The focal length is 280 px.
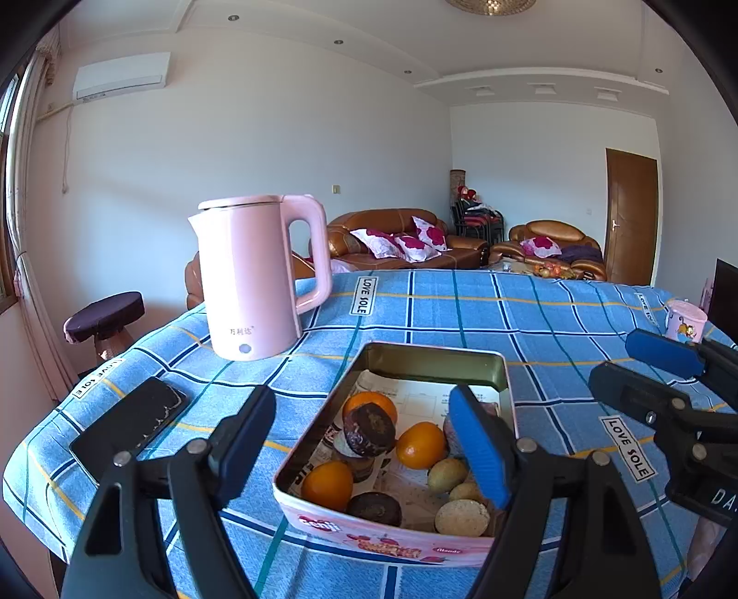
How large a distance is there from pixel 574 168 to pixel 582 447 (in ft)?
14.429

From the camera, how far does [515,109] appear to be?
9.737ft

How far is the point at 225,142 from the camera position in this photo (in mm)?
1770

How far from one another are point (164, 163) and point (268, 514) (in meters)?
2.312

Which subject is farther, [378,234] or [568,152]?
[568,152]

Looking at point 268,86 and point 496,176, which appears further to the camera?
point 496,176

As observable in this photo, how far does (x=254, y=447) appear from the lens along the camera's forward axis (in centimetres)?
8.4

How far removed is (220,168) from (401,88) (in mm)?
2750

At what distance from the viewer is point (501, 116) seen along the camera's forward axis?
3174 mm

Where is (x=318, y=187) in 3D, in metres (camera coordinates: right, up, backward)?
(-0.412, 1.239, -2.521)

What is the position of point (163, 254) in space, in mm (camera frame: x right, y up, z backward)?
(-1468, 457, -1695)

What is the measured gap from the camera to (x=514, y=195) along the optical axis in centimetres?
350.8

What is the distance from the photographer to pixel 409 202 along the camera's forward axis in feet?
11.406

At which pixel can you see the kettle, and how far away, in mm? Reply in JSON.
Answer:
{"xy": [252, 281], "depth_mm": 335}

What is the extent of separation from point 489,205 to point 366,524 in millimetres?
4596

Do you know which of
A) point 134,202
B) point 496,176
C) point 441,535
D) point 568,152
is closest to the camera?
point 441,535

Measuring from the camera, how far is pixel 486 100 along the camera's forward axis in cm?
312.8

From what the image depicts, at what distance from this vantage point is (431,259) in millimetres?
2604
